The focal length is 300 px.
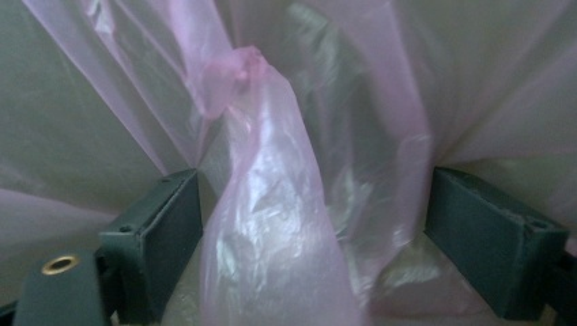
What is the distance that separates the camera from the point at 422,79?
10.3cm

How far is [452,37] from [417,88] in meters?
0.03

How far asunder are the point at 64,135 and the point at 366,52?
0.379 ft

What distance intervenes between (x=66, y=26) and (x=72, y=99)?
2.1 centimetres

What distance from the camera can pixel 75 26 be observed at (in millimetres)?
85

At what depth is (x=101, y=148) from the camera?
96mm

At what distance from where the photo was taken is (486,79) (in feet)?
0.35

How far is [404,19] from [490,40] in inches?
1.24

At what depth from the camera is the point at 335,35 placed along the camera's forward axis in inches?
3.23

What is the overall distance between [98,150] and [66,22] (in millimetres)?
38

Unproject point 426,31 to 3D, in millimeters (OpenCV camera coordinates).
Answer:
(48, -45, 102)

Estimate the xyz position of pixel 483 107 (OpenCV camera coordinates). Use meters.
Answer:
(0.073, -0.020, 0.109)

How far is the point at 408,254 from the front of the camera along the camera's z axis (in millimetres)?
104

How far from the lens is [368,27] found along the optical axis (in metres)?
0.10

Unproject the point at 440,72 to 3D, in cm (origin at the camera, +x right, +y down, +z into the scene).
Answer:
(5.4, -3.2, 10.5)

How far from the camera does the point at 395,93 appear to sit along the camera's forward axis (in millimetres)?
86

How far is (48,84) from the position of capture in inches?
3.69
